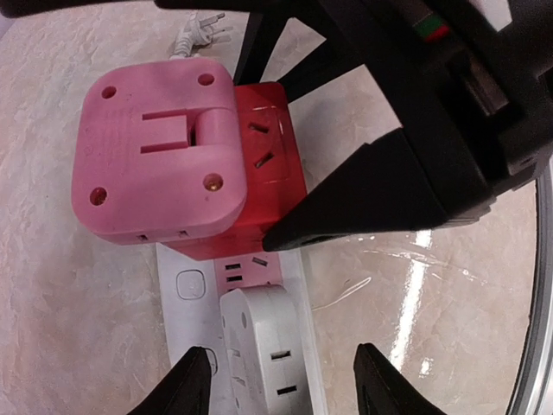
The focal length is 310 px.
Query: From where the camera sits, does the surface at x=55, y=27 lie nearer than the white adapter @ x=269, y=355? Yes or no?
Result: No.
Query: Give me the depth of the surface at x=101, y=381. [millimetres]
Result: 161 mm.
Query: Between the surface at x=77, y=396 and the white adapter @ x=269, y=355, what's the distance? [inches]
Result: 7.0 in.
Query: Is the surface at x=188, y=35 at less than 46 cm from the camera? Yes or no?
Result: Yes.
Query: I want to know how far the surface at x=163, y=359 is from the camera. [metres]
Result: 0.167 m.
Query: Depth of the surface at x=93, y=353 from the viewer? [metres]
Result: 0.166 m.
